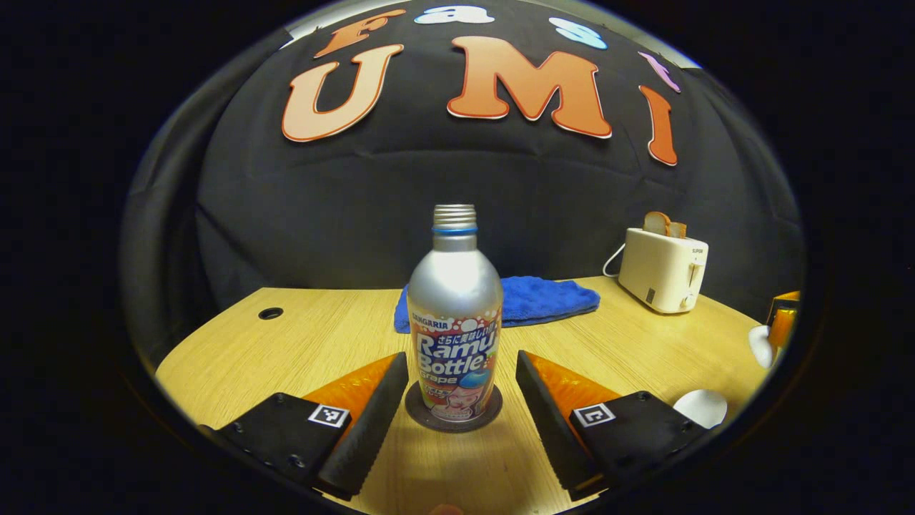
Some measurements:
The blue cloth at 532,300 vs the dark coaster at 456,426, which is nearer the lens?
the dark coaster
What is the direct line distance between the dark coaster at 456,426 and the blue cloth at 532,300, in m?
0.252m
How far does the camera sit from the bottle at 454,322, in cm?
11.2cm
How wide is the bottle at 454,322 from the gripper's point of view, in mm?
52mm
